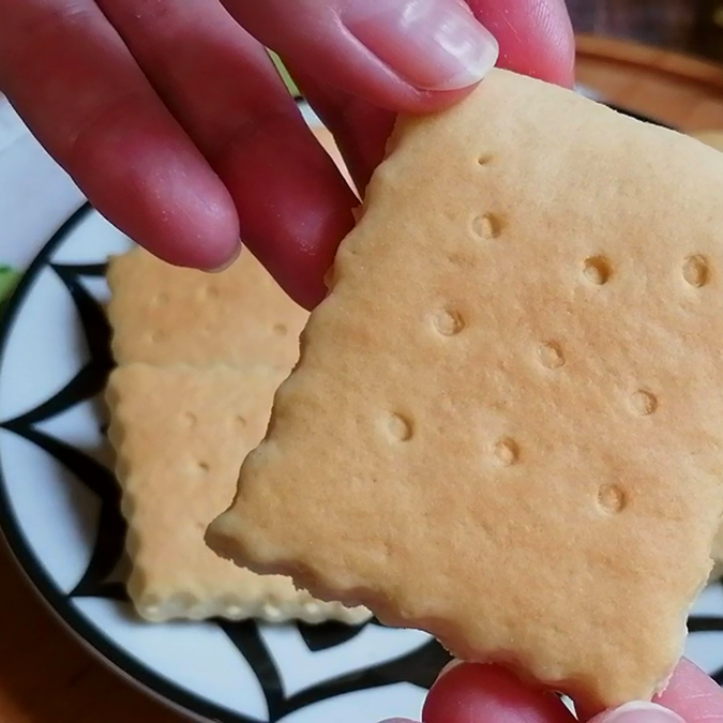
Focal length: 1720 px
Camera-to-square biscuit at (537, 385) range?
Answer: about 252 mm
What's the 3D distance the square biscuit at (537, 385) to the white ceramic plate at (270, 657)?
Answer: about 102 mm
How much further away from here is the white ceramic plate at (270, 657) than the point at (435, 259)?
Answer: about 68 mm
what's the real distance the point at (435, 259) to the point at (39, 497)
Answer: about 121 mm
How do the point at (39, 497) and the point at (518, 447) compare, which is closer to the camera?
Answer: the point at (518, 447)
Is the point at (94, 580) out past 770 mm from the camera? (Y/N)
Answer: N
